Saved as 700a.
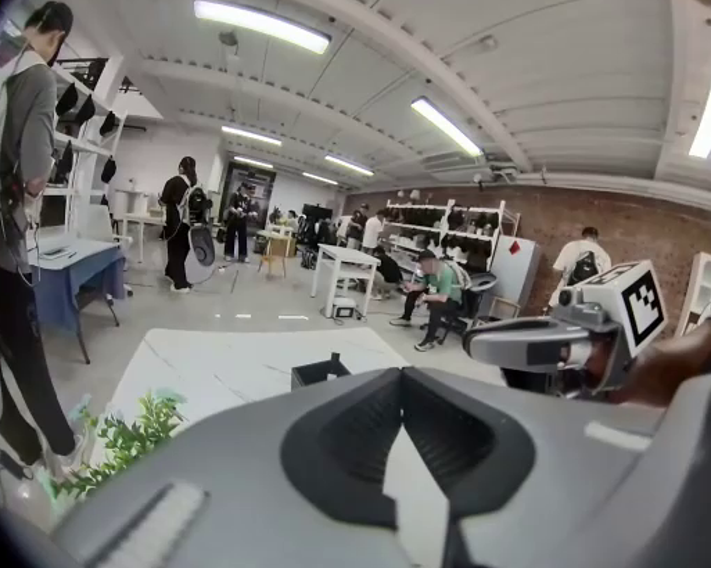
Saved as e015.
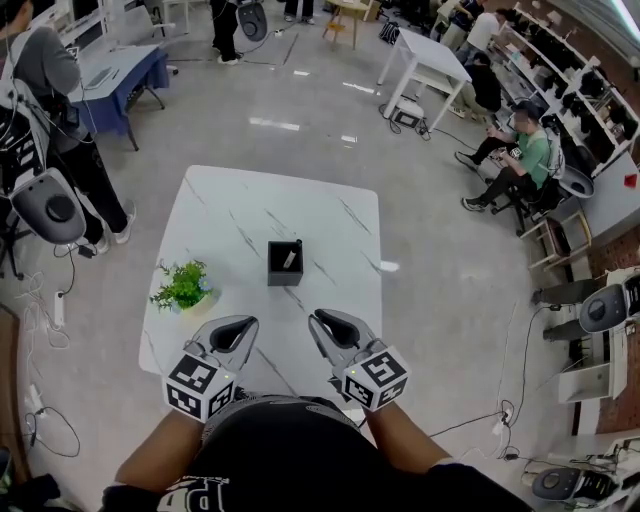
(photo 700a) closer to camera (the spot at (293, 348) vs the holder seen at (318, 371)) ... the holder seen at (318, 371)
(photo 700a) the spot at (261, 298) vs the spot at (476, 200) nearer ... the spot at (261, 298)
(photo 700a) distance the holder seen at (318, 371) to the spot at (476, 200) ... 4.1 metres
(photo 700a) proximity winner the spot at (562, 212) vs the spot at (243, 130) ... the spot at (562, 212)
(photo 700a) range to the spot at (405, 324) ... 2.7 metres
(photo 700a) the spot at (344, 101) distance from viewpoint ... 2.5 metres
